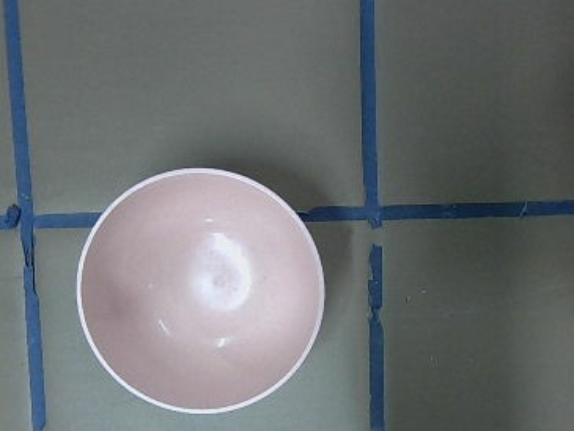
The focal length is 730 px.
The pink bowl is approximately 145 mm in width.
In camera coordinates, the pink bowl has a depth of 498 mm.
